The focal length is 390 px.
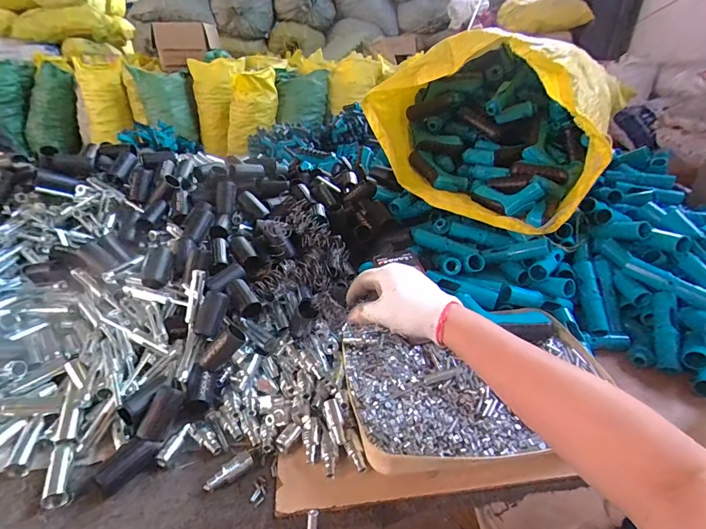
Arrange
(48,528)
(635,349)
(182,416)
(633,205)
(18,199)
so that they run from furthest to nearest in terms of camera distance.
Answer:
(633,205)
(18,199)
(635,349)
(182,416)
(48,528)

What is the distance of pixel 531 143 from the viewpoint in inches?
32.31

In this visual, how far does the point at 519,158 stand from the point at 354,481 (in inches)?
27.03

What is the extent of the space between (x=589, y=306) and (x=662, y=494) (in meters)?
0.429

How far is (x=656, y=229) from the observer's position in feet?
2.426

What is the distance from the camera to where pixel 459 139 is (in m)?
0.897

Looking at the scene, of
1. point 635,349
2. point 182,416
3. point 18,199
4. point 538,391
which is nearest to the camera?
point 538,391

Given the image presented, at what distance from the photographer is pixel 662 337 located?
616 millimetres

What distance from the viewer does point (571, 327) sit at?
0.617m

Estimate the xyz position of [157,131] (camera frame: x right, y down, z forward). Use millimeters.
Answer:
(-1237, -839, 2449)

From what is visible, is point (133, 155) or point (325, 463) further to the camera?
point (133, 155)

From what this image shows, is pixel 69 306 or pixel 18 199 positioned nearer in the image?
pixel 69 306

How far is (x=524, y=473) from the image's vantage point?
441 mm

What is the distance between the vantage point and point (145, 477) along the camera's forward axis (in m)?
0.449

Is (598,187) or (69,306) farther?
(598,187)

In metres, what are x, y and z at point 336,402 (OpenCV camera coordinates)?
(-0.021, 0.176, 0.493)

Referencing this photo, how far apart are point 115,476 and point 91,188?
538mm

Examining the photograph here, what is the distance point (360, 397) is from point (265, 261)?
0.968 feet

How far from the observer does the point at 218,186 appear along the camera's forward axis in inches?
29.23

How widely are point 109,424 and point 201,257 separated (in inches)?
9.87

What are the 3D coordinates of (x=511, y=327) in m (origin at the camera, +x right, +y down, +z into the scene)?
(0.241, 0.096, 0.591)

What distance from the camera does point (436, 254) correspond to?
707mm

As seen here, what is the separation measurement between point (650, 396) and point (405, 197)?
20.62 inches
